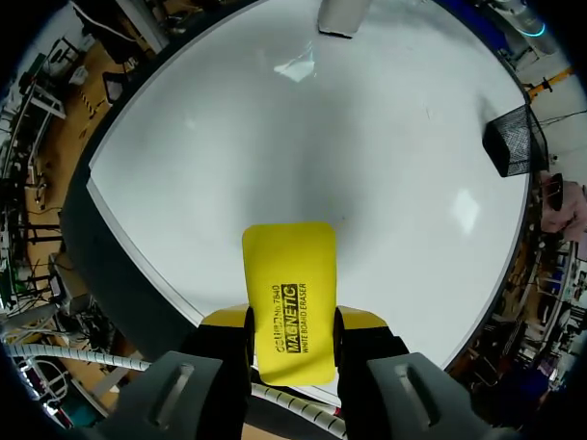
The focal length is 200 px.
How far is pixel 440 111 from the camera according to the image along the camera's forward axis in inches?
7.08

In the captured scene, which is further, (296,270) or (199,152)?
(199,152)

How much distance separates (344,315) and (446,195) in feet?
0.613

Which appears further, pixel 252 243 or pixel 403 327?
pixel 403 327

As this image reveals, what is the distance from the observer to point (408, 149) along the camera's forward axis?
7.01 inches

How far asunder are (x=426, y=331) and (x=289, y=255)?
0.698ft

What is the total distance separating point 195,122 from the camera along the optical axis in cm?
17.5

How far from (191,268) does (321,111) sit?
19.6cm

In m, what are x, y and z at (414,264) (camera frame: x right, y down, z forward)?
(0.123, 0.045, 0.176)

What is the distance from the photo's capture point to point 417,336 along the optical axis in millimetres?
176

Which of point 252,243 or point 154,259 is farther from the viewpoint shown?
point 154,259

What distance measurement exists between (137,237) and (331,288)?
0.665 feet

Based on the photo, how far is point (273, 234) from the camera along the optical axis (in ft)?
0.322

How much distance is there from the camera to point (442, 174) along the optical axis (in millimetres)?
178

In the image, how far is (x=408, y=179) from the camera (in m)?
0.177

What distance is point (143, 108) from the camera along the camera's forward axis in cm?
17.3

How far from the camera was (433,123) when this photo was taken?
179mm

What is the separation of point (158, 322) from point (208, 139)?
20.6 cm

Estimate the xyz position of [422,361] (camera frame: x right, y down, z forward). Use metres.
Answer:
(0.046, 0.050, 0.048)

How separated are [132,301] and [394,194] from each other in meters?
0.313

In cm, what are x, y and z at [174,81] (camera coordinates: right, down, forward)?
(-14.6, -17.1, 17.4)
